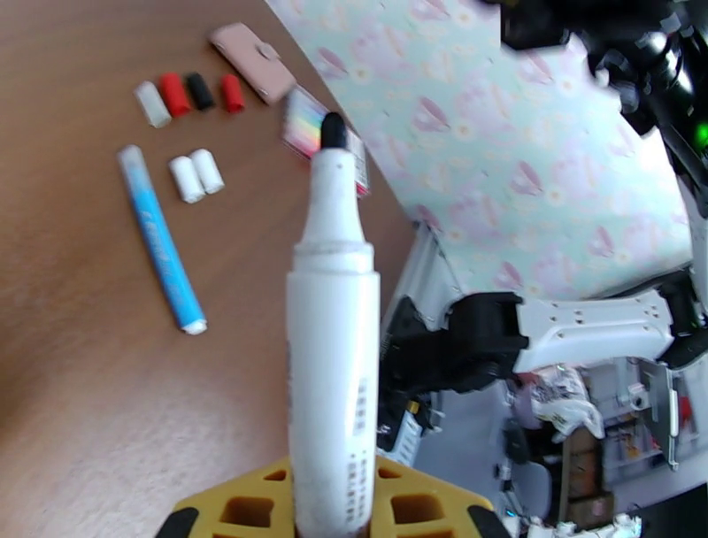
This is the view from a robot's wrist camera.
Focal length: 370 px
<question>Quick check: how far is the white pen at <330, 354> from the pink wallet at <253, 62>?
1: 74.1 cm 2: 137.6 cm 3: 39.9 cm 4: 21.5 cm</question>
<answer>3</answer>
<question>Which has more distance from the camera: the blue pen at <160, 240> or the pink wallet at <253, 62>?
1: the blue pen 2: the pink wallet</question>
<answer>2</answer>
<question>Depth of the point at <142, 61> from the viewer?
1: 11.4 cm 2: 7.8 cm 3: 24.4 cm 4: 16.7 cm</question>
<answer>3</answer>
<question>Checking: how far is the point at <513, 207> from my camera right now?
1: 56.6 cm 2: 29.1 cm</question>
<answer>1</answer>
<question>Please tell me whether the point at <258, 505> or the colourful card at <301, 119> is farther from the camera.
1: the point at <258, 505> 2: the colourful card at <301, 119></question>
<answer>2</answer>
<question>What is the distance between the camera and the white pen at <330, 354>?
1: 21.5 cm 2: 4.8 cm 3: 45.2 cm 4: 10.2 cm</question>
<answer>2</answer>
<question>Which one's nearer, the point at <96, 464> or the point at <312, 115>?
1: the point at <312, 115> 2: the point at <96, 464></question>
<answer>2</answer>
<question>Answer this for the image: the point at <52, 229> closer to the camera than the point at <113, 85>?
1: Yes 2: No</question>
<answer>1</answer>
